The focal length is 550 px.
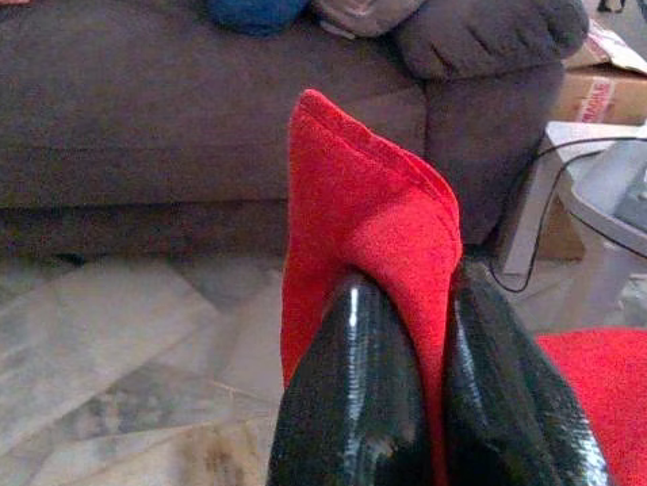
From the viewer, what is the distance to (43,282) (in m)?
1.09

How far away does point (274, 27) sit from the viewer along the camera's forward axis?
2.871 ft

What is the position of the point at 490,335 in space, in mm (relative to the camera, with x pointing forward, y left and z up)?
(65, -20, -11)

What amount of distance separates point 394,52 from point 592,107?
0.39 metres

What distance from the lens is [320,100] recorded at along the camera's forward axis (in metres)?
0.10

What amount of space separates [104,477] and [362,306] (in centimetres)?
88.6

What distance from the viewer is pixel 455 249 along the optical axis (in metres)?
0.08

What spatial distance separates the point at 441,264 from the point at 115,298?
42.00 inches

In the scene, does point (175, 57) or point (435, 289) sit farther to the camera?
point (175, 57)

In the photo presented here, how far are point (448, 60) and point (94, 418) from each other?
2.538ft

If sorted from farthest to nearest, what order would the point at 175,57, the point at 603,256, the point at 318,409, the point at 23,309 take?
1. the point at 23,309
2. the point at 175,57
3. the point at 603,256
4. the point at 318,409

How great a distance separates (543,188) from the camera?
0.96 m

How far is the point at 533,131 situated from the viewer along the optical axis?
35.37 inches

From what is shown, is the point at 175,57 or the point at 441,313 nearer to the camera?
the point at 441,313

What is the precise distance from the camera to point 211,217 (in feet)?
3.19

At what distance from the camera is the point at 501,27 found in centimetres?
76.0

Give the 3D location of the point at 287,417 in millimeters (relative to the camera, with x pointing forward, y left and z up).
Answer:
(63, 4, -20)
